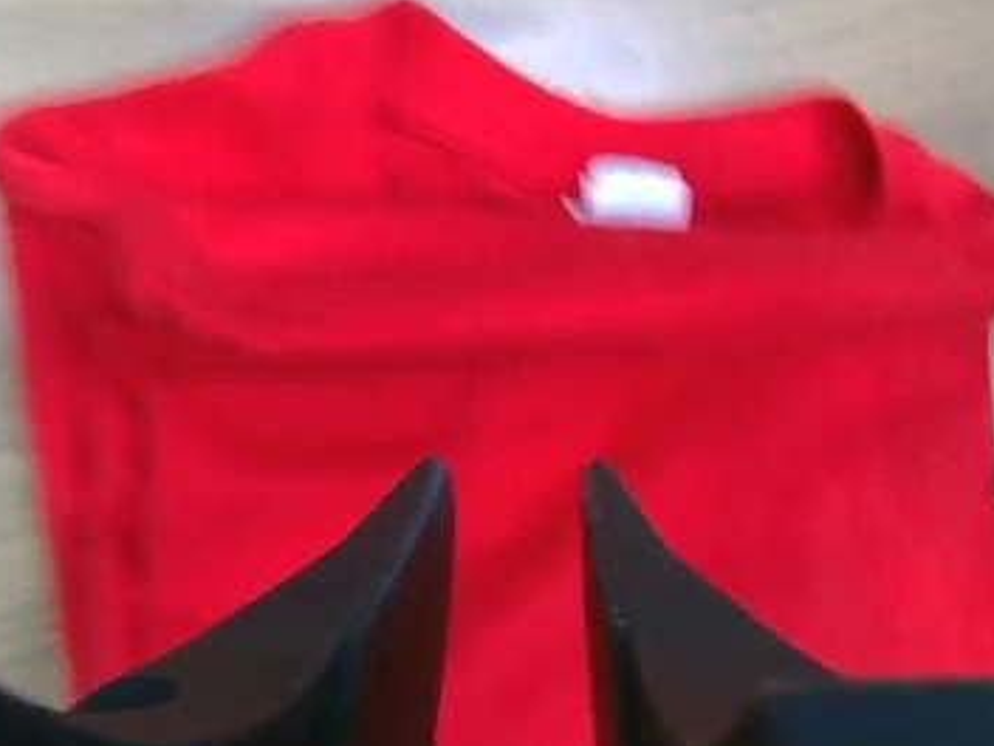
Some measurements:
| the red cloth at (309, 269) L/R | Left |
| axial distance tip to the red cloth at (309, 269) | 9 centimeters |
